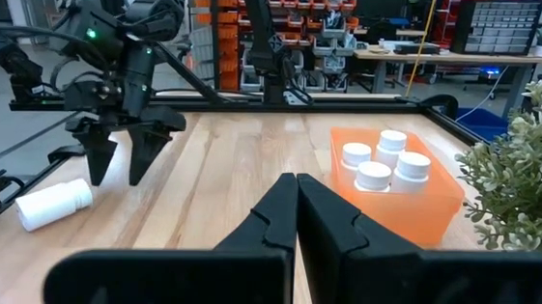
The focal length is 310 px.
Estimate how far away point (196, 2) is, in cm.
250.0
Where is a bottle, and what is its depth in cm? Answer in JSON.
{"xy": [411, 174], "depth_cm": 33.6}
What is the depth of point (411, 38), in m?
3.221
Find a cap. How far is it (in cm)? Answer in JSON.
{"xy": [356, 151], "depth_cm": 37.8}
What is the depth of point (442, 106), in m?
0.731
